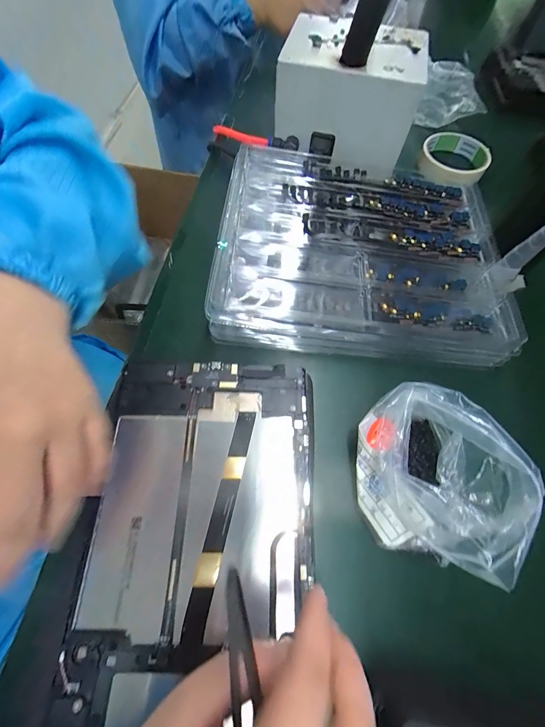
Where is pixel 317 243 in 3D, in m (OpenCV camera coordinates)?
(0.044, -0.117, 0.293)

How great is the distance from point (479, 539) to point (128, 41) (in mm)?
838

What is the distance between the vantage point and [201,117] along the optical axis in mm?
625

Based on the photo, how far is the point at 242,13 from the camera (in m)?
0.47

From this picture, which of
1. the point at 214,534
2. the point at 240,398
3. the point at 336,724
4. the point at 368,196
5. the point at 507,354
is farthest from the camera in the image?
the point at 368,196

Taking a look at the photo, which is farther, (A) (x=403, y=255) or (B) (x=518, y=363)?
(B) (x=518, y=363)

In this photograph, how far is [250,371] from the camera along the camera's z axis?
249mm

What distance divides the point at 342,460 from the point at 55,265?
25.3 cm

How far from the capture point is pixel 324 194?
0.32m

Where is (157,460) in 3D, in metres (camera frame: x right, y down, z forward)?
(-0.129, 0.108, 0.335)

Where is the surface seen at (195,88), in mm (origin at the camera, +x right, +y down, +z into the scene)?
(-147, -521, 567)

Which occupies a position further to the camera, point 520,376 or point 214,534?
point 520,376

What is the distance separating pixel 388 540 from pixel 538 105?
697mm

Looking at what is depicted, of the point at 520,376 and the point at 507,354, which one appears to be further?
the point at 520,376

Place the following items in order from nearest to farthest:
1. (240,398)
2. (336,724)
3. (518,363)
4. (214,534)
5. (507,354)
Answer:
(336,724), (214,534), (240,398), (507,354), (518,363)

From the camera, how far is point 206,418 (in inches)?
9.22

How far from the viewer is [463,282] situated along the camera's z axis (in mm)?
294

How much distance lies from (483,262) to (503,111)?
1.311 ft

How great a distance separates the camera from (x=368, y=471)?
0.735 feet

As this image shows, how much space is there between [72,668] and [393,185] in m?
0.48

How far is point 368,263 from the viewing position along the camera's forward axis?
0.948 feet

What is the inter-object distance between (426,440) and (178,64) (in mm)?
696

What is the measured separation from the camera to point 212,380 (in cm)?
24.4
